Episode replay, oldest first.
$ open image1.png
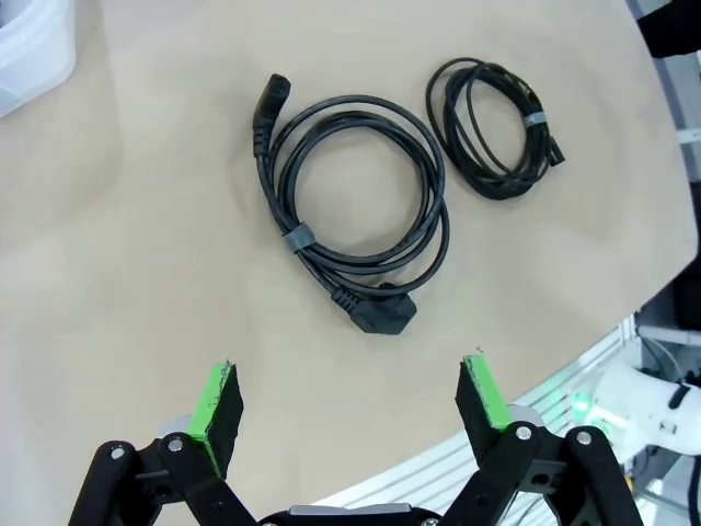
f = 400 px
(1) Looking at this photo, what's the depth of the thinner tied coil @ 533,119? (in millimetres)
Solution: 359
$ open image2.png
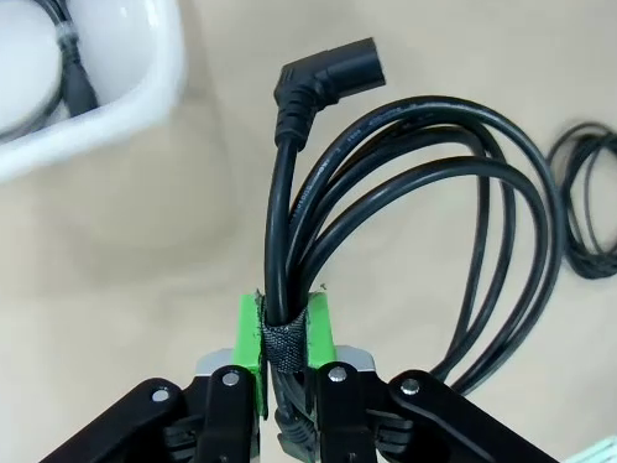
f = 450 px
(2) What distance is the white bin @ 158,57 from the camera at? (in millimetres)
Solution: 303
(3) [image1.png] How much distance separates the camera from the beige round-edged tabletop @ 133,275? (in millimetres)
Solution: 260
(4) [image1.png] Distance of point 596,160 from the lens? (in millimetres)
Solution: 414
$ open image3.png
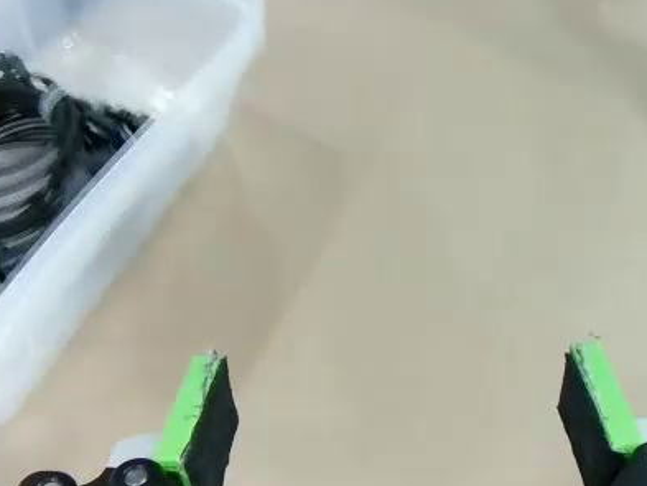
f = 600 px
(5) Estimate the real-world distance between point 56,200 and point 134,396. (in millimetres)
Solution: 124
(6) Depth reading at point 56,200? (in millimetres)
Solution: 333
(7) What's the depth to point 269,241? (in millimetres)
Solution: 411
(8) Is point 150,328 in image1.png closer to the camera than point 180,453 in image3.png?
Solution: No
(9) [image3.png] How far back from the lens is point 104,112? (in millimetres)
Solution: 396
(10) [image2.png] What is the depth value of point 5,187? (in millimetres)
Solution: 305
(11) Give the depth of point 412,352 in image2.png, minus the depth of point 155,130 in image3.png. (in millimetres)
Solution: 53
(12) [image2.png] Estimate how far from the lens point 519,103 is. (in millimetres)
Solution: 343
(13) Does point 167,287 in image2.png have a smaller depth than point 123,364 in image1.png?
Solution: No
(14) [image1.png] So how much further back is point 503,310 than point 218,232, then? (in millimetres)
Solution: 83
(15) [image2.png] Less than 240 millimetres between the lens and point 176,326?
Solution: No
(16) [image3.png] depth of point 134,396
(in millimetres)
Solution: 337
